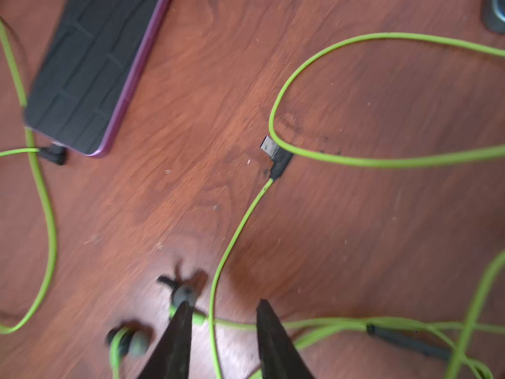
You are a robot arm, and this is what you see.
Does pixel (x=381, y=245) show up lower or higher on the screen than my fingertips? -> higher
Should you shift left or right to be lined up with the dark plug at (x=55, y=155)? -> left
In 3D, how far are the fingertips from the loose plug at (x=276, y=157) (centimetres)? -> ~7.9 cm
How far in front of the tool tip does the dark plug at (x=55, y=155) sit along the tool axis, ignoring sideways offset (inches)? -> ~2.9 in
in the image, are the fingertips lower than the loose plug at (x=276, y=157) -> yes
